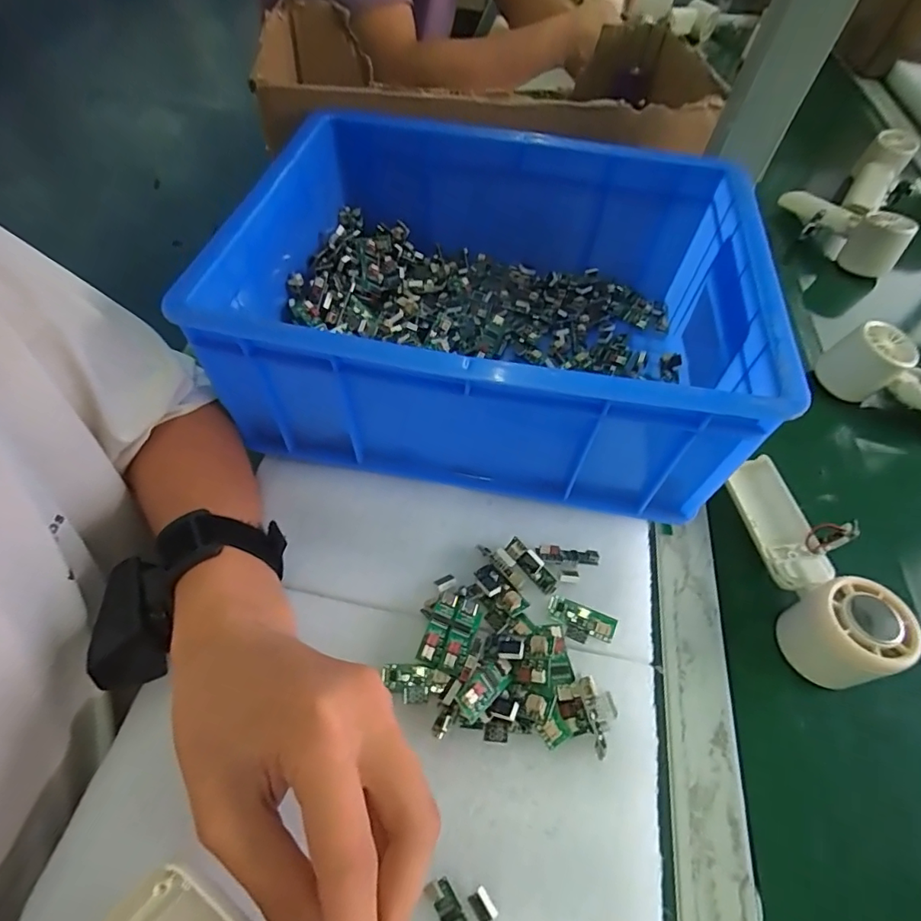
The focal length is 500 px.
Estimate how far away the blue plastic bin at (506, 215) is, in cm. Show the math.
Opposite edges: (169, 287), (810, 401)
Physical size ≈ 47.7 cm
Apparent size = sqrt((810 - 169)^2 + (401 - 287)^2) = 651 px
Distance from the camera = focal length * physical size / apparent size = 500 * 47.7 / 651 = 36.6 cm
